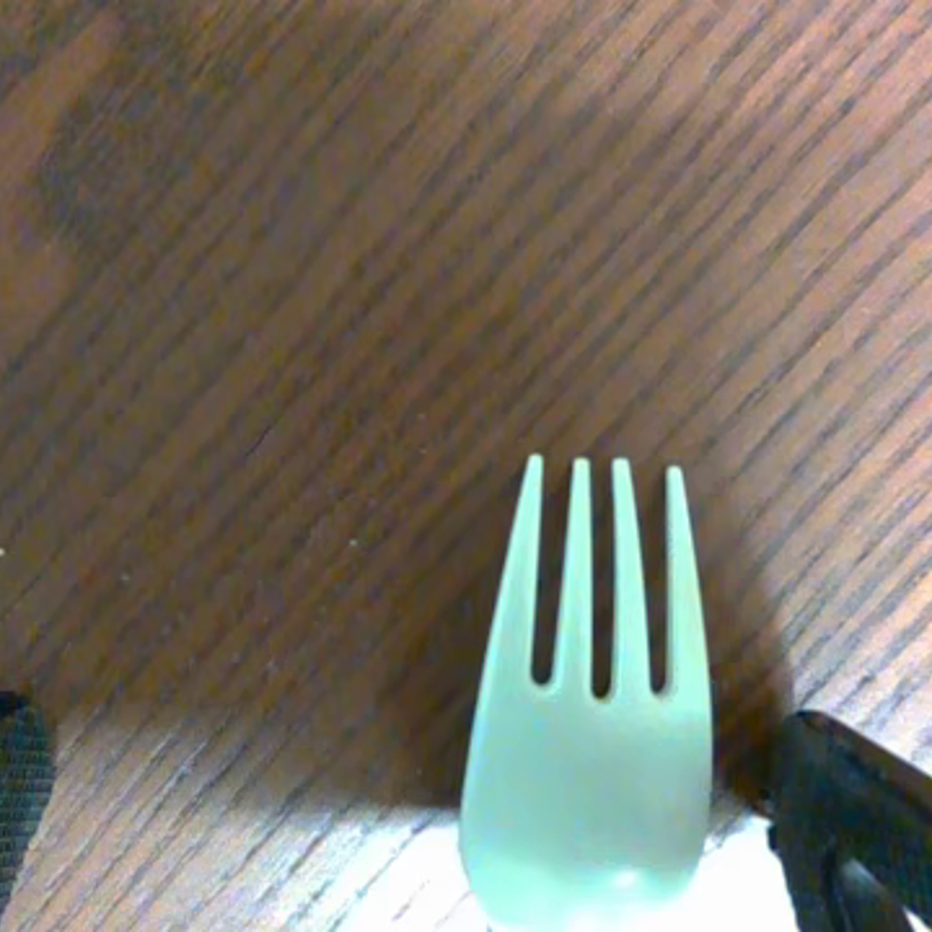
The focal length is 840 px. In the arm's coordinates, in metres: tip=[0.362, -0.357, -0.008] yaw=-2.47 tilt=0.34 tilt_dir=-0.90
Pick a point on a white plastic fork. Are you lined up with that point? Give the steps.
White plastic fork: at (591, 765)
Going straight down, the gripper lands at: (399, 768)
Gap right in the image ≈ 0.020 m
Gap up in the image ≈ 0.004 m
Image right, in the arm's axes = (cos(yaw), sin(yaw)) = (cos(-2.47), sin(-2.47)) = (-0.783, -0.622)
Image up, in the arm's axes = (-sin(yaw), cos(yaw)) = (0.622, -0.783)
Move = gap right × image right + gap up × image up = 0.020 × (-0.783, -0.622) + 0.004 × (0.622, -0.783) = (-0.013, -0.016) m
New position = tip + move = (0.362, -0.357) + (-0.013, -0.016) = (0.349, -0.373) m
Distance to move = √((-0.013)² + (-0.016)²) = 0.021 m
Lined up (within 0.02 m)? 0.021 ≥ 0.02, so no
